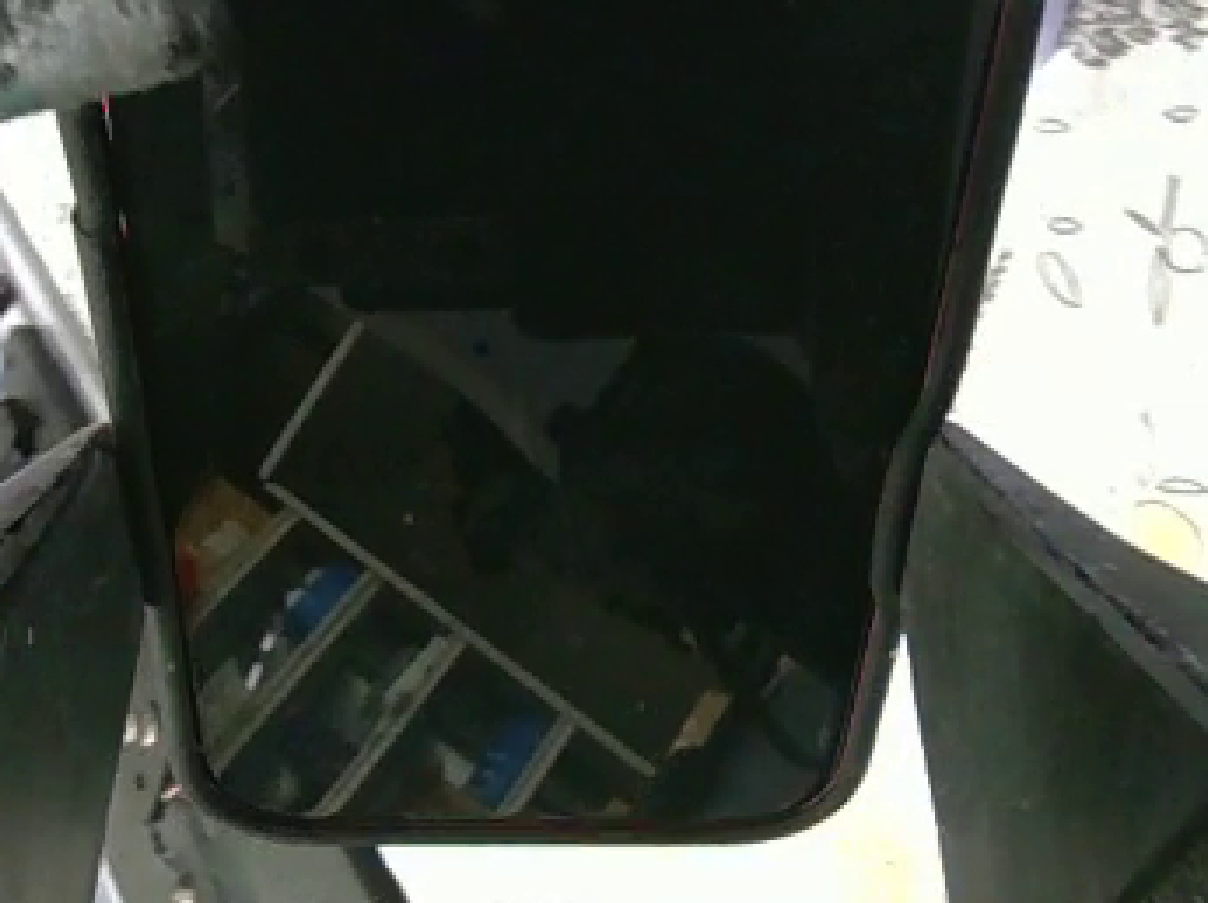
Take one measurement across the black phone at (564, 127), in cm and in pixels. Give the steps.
True size ≈ 7.3 cm
Edge pixels: (71, 127), (1010, 127)
Size in the image = 1010 - 71 = 939 px
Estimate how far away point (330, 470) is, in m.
0.13
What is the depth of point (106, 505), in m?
0.13
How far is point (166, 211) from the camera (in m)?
0.12
